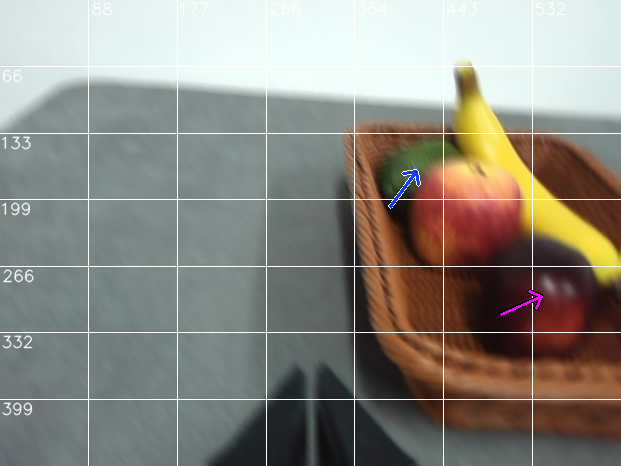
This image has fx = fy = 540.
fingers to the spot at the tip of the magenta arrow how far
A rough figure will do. 18 centimeters
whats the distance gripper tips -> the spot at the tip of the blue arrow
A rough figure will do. 29 centimeters
